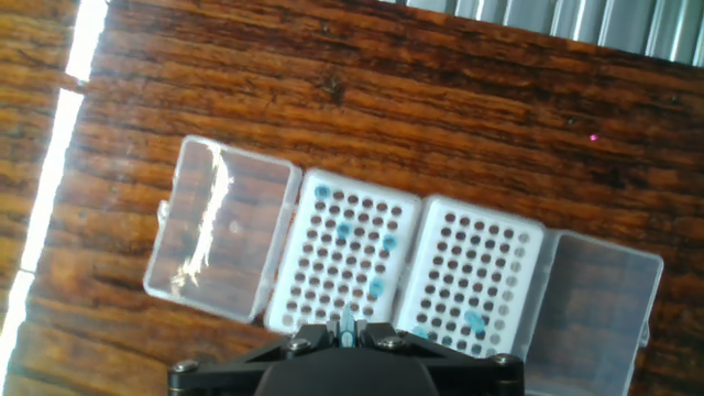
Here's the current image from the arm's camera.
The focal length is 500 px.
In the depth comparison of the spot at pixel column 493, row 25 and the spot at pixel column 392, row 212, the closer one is the spot at pixel column 392, row 212.
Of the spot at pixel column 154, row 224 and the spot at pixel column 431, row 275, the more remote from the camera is the spot at pixel column 154, row 224.
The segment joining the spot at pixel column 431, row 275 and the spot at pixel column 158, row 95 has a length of 26 cm.
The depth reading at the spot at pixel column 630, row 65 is 40 cm.
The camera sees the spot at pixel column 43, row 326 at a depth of 41 cm.
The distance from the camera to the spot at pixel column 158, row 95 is 40 cm.
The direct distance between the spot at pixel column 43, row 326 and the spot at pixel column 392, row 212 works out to 30 cm.
